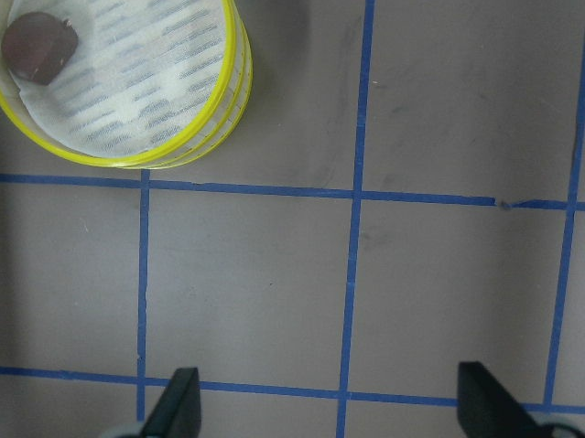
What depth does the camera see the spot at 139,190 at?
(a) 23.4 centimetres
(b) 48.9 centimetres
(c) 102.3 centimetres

b

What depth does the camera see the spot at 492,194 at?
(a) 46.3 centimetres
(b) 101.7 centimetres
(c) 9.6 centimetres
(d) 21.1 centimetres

a

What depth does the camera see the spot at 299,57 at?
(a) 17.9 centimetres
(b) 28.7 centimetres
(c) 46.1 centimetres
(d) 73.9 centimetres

c

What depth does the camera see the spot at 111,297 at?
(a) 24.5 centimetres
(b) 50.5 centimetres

b

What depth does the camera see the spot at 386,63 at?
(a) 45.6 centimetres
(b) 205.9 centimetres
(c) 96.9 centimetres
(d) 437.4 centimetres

a

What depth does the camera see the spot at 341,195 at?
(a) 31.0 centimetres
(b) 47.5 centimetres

b

